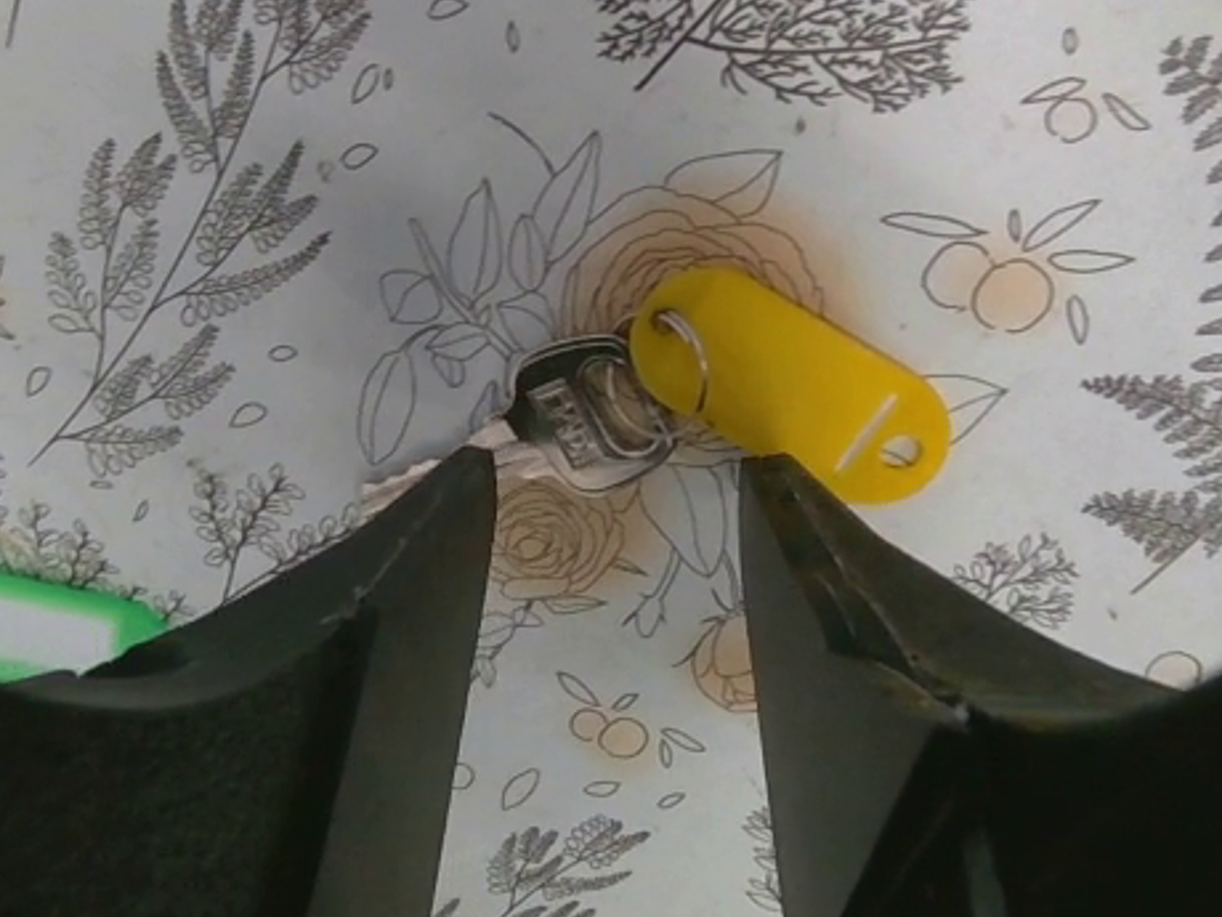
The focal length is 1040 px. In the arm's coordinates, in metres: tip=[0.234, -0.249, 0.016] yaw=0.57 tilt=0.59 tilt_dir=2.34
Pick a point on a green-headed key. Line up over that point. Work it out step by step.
Green-headed key: at (33, 623)
Going straight down, the gripper lands at: (617, 450)
Gap right in the image ~ -0.105 m
Gap up in the image ~ -0.040 m
Image right, in the arm's axes = (cos(yaw), sin(yaw)) = (cos(0.57), sin(0.57)) = (0.842, 0.540)
Image up, in the arm's axes = (-sin(yaw), cos(yaw)) = (-0.540, 0.842)
Move = gap right * image right + gap up * image up = -0.105 * (0.842, 0.540) + (-0.040) * (-0.540, 0.842) = (-0.067, -0.090) m
New position = tip + move = (0.234, -0.249) + (-0.067, -0.090) = (0.167, -0.339) m
Distance to move = sqrt((-0.067)**2 + (-0.090)**2) = 0.112 m
Lined up before moving (within 0.02 m)? 0.112 >= 0.02, so no
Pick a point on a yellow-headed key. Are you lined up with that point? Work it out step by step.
Yellow-headed key: at (790, 378)
Going straight down, the gripper lands at: (617, 450)
Gap right in the image ~ 0.025 m
Gap up in the image ~ 0.015 m
Image right, in the arm's axes = (cos(yaw), sin(yaw)) = (cos(0.57), sin(0.57)) = (0.842, 0.540)
Image up, in the arm's axes = (-sin(yaw), cos(yaw)) = (-0.540, 0.842)
Move = gap right * image right + gap up * image up = 0.025 * (0.842, 0.540) + 0.015 * (-0.540, 0.842) = (0.013, 0.026) m
New position = tip + move = (0.234, -0.249) + (0.013, 0.026) = (0.247, -0.223) m
Distance to move = sqrt(0.013**2 + 0.026**2) = 0.029 m
Lined up (within 0.02 m)? 0.029 >= 0.02, so no
